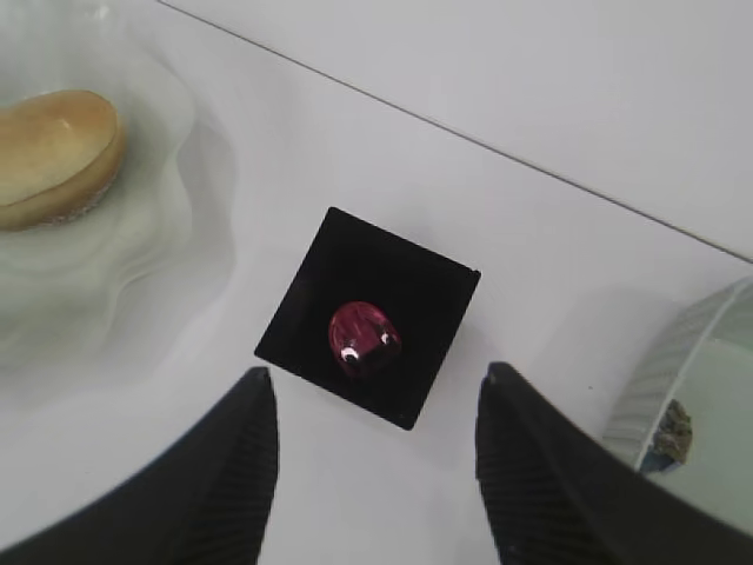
**Question:** Determine the left-right offset of the basket at 694,390 from the fingertips. Give it in centimeters. Positive means right.
**Answer:** 18.6

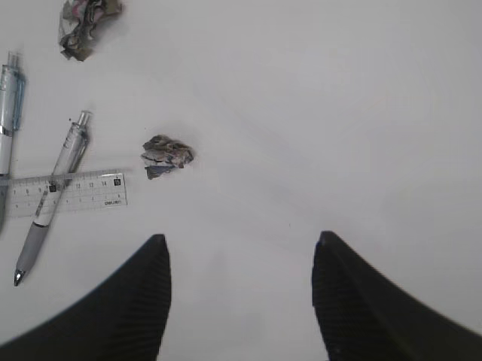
**Question:** Determine the left-right offset of the paper ball at 167,154 from the fingertips. Give it in centimeters. Count right as positive.
**Answer:** -5.0

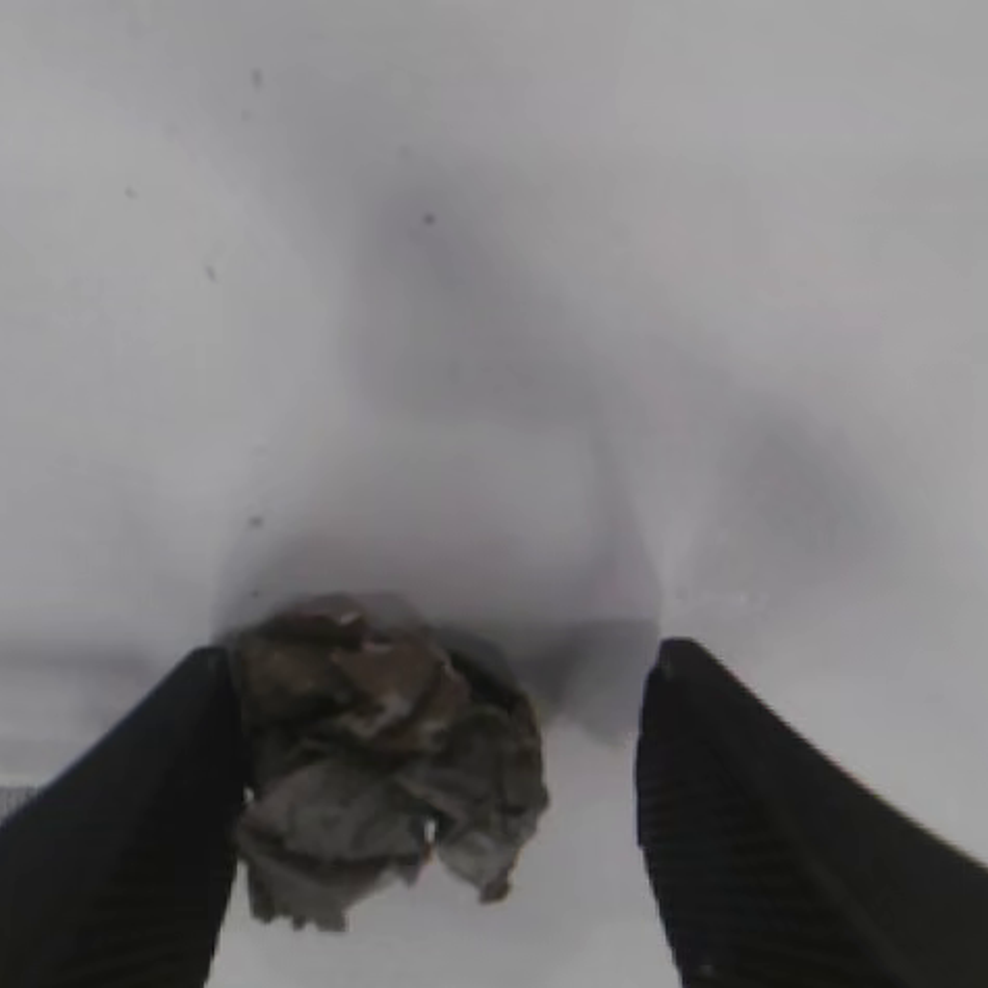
**Question:** Determine the left-right offset of the crumpled paper ball at 379,781 from the fingertips. Give it in centimeters. Positive means right.
**Answer:** -0.6

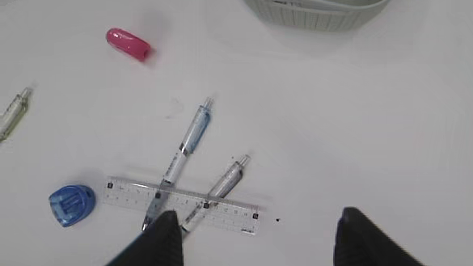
**Question:** Determine the left-right offset of the ruler at 234,216 from the fingertips. Give it in centimeters. Use signs: + is right.
**Answer:** -1.8

